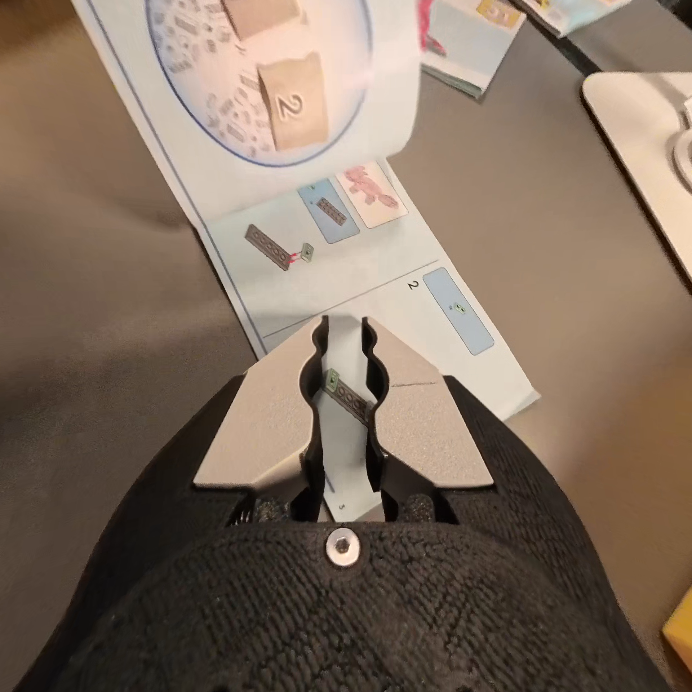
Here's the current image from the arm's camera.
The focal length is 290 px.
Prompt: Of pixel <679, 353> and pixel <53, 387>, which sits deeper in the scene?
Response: I'd go with pixel <679, 353>.

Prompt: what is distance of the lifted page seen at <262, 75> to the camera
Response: It's 4 inches away.

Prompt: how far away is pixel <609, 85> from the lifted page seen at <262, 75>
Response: That's roughly 12 inches.

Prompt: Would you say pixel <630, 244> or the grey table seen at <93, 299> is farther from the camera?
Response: Pixel <630, 244>, it's more distant.

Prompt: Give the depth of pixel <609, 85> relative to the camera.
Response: 10 inches.

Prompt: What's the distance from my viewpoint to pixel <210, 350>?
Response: That's 6 inches.

